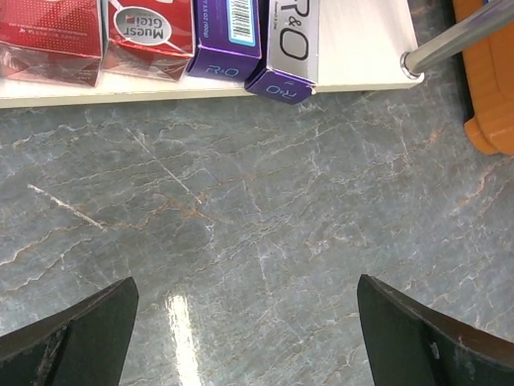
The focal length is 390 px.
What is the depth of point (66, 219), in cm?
31.1
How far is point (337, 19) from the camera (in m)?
0.375
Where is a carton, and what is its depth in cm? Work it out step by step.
Position in the image: (149, 32)
Opposite edges: (107, 40), (193, 40)
Size in pixels = 193 - 107 = 86 px
Actual size ≈ 5.6 cm
Depth = focal length × actual size / size in pixels = 390 × 5.6 / 86 = 25.4 cm
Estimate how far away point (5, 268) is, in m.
0.289
